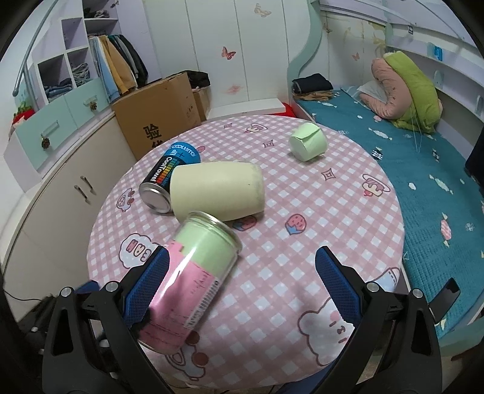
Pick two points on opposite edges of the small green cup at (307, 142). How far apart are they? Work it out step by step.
Actual size ≈ 5.8 cm
Opposite edges: (296, 128), (318, 156)
Apparent size = √((318 − 296)² + (156 − 128)²) = 36 px
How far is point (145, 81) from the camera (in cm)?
122.1
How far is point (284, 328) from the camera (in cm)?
14.2
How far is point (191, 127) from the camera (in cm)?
108.6
